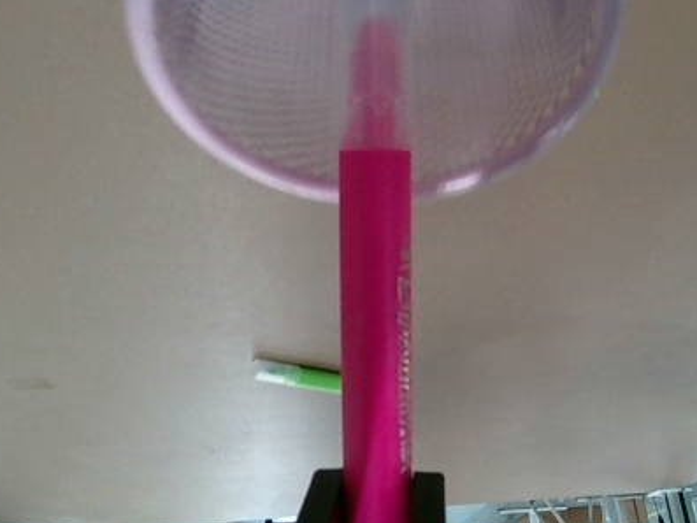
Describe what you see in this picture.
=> A gripper holds a bright pink marker pointing toward a pale purple mesh cup, with a green marker lying on a plain light surface behind it.
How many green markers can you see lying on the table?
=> There is one green marker on the table.
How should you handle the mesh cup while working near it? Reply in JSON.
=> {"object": "mesh cup", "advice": "avoid knocking the rim and lower items in gently from above", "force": "light"}
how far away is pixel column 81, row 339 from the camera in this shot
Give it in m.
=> Roughly 0.480 metres from the viewpoint.
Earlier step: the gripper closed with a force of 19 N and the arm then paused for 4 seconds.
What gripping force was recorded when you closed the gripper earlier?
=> 19 N
